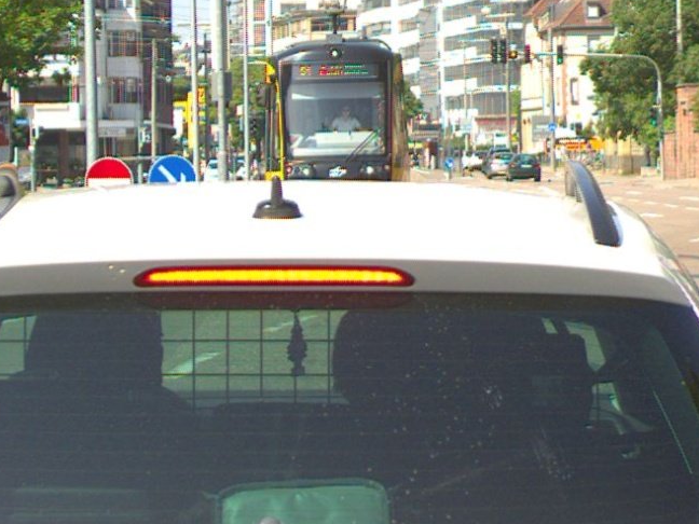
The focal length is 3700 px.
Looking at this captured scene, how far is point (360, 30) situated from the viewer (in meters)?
68.5

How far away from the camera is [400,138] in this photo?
67.3 meters

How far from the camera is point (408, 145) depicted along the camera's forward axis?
218 feet

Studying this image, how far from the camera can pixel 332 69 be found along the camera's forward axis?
67497mm
